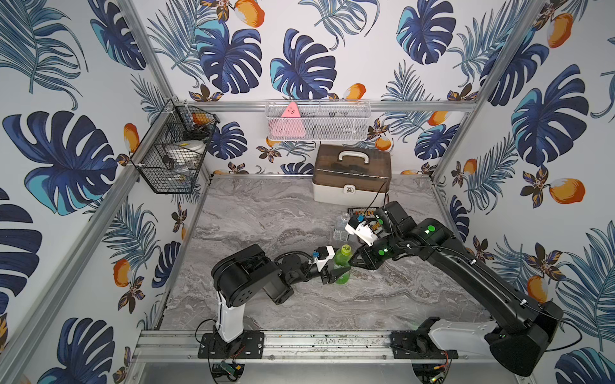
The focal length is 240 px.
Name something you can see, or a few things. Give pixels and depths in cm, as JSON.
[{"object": "black wire basket", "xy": [169, 158], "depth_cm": 84.1}, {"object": "pink triangle card", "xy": [290, 124], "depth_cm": 92.0}, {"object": "brown lid storage box", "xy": [342, 175], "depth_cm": 96.8}, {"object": "aluminium front rail", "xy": [328, 345], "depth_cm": 77.2}]
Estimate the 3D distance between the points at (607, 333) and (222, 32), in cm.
128.0
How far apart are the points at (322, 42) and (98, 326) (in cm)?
105.5
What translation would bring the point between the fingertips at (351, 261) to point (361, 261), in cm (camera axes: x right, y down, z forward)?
2.8, -0.3, -1.1
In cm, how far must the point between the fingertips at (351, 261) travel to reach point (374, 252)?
11.0
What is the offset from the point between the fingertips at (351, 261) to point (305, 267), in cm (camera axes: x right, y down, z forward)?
-13.8, 3.0, 5.0
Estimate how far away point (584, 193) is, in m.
0.578
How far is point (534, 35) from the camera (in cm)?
73.0
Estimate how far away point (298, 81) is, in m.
0.890
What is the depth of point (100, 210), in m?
0.609
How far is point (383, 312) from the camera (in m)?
0.834
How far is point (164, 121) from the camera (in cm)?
86.5
